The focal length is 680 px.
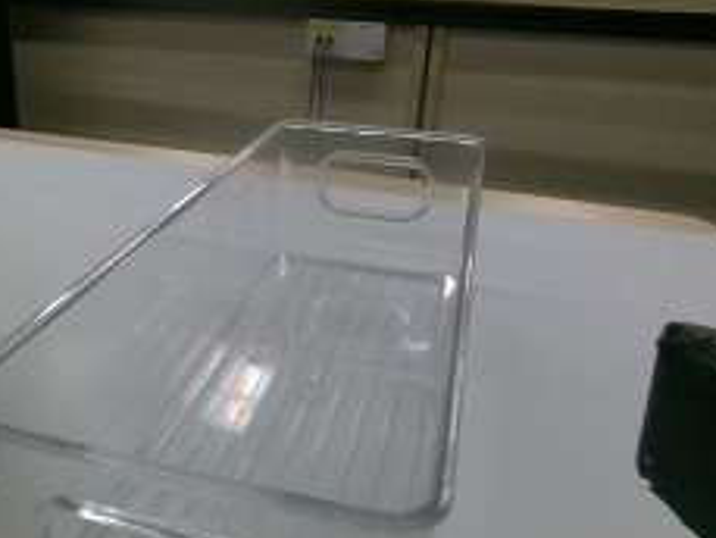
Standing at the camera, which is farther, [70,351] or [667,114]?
[667,114]

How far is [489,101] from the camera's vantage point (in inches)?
59.87

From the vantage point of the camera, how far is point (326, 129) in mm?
338

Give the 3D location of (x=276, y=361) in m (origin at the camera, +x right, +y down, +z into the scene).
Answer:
(-0.034, 0.038, 0.276)

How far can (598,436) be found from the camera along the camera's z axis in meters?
0.256

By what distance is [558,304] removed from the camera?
34.4cm

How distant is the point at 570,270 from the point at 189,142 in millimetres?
1392

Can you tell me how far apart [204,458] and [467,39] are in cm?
139.5

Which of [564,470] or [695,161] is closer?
[564,470]

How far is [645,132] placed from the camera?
149.1cm

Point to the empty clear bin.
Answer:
[464,314]

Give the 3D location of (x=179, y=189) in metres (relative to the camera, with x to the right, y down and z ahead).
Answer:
(-0.123, -0.055, 0.460)

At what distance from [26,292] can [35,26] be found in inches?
60.18

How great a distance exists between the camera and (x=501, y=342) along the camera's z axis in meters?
0.307

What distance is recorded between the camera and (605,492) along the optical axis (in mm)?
229

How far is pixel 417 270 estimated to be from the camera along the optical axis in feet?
1.177

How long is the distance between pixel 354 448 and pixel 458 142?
0.522 ft

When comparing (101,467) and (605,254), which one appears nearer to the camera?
(101,467)
